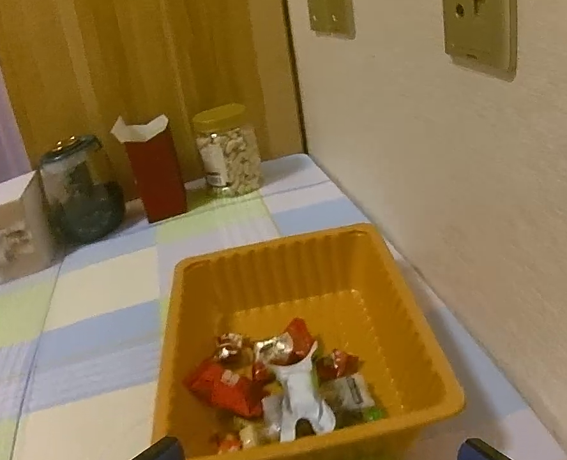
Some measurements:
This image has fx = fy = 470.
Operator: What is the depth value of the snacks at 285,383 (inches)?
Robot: 13.6
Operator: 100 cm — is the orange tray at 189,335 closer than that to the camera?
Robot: Yes
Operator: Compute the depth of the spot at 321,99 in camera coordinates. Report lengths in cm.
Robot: 73.7
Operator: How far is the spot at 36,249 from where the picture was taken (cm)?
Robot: 69.3
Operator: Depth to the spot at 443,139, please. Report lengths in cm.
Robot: 40.1
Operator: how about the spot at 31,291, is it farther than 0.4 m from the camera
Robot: Yes
